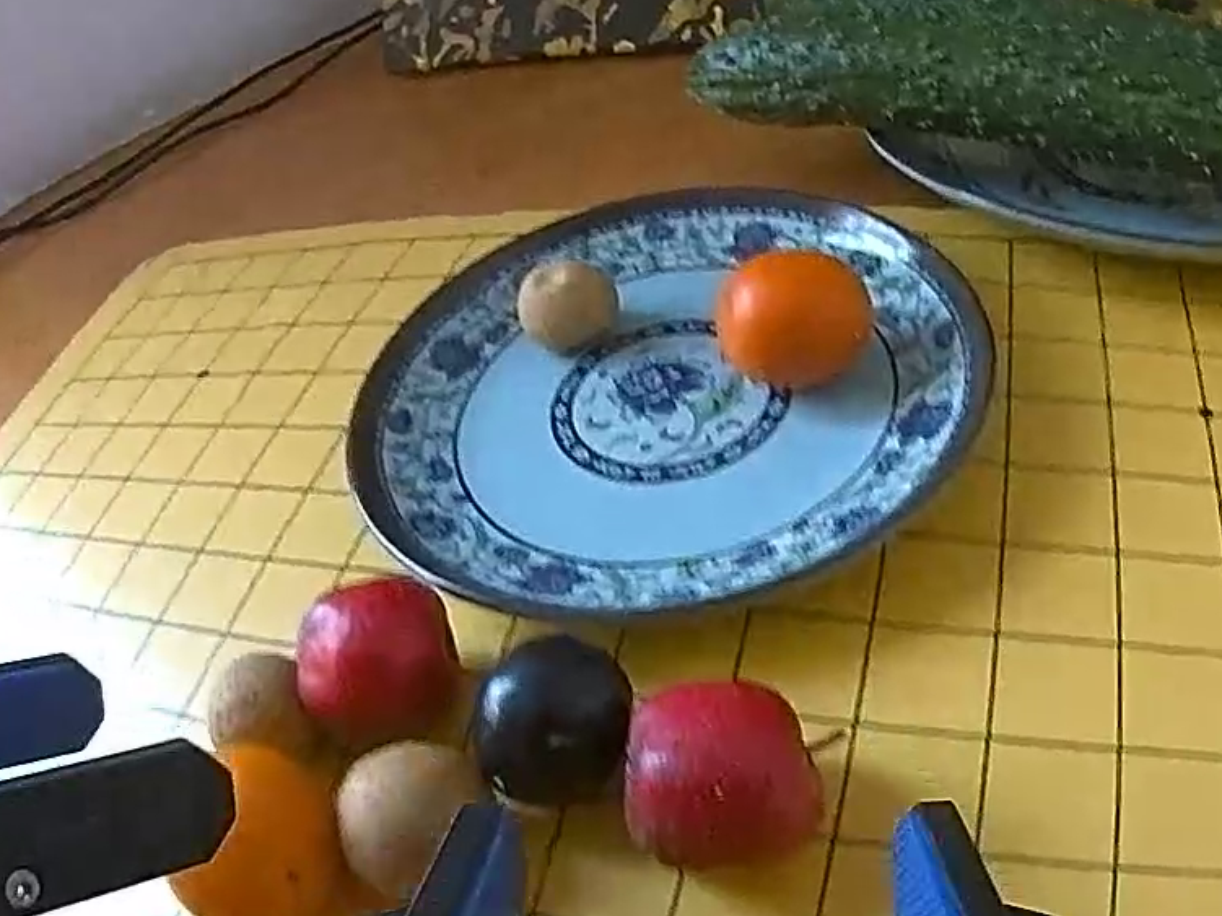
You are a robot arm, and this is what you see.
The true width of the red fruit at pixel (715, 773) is 2.9 cm.
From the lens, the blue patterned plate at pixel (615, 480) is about 22.0 cm away.
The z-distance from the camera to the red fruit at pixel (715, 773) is 14.5 cm.
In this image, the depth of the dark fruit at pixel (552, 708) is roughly 15.8 cm.
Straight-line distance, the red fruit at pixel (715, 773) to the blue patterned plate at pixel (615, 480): 9.2 cm.
